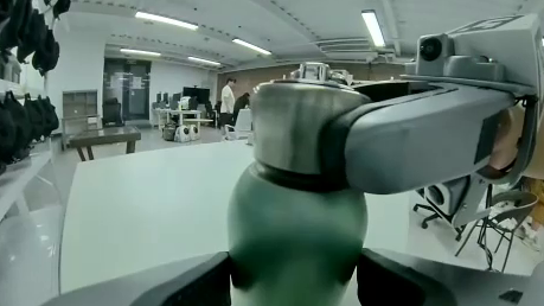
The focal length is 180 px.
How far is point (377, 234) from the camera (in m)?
0.200
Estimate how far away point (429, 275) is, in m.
0.061
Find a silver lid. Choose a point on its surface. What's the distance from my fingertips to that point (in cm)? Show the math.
Where the fingertips would meet: pixel (304, 248), depth ≈ 11.0 cm
Silver lid: pixel (292, 110), depth ≈ 6.6 cm
Ahead = object depth − fingertip depth = 6.6 − 11.0 = -4.4 cm
Right of the fingertips ≈ -0.8 cm
Down from the fingertips ≈ -7.4 cm
Total distance = √(ahead² + right² + down²) = √((-4.4)² + (-0.8)² + (-7.4)²) = 8.6 cm
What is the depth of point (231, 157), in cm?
45.4
